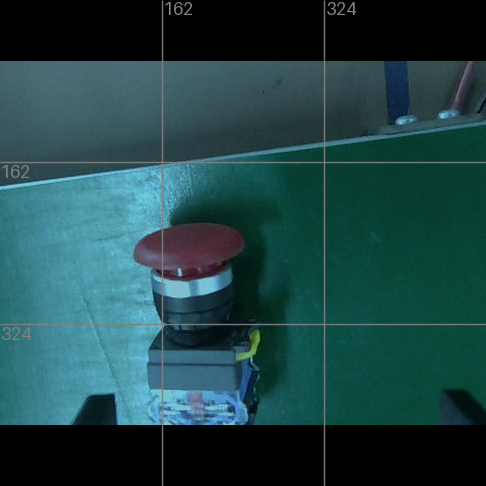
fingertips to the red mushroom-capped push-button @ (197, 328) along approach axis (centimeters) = 3.0
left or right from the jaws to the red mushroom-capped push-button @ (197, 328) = left
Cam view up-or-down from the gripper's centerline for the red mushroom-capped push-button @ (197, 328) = up
